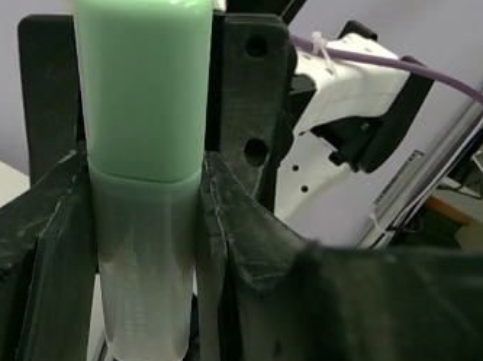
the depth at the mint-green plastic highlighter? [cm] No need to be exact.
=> 11 cm
